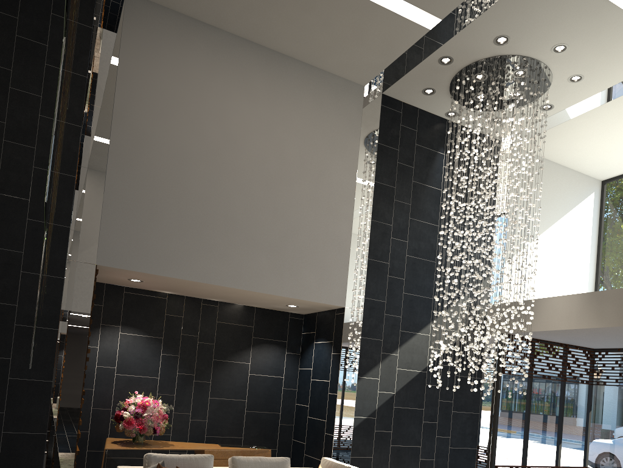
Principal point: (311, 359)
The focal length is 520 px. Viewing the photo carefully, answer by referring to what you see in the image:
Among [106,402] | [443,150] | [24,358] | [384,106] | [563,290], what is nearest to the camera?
[24,358]

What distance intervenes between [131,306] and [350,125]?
3922mm

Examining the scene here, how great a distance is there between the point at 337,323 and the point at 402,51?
3.53 meters

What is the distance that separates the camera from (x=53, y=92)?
18.4ft

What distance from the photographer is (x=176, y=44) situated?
20.3ft

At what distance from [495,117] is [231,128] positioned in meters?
3.30

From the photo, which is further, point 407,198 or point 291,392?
point 291,392

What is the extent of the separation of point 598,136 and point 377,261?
4.16 m

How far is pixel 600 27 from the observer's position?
5846mm

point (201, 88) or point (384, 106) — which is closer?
point (201, 88)

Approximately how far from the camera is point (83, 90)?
5.75 meters

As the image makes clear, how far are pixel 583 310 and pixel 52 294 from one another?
22.1ft

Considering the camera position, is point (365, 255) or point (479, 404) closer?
point (365, 255)

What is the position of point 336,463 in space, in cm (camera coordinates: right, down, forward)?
(28, 114, 582)

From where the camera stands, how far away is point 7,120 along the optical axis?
542 centimetres

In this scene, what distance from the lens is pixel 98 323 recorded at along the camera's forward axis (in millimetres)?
7017

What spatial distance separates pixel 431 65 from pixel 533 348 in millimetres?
4641

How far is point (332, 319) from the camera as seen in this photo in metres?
7.53

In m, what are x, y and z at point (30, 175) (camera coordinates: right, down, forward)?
(-2.95, -1.94, 5.52)

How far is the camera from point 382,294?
753 centimetres

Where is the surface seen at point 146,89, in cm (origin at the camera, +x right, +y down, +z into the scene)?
(-190, -312, 605)

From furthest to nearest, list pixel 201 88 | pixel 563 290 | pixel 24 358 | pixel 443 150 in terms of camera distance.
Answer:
pixel 563 290 > pixel 443 150 > pixel 201 88 > pixel 24 358

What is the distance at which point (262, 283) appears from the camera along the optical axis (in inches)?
264
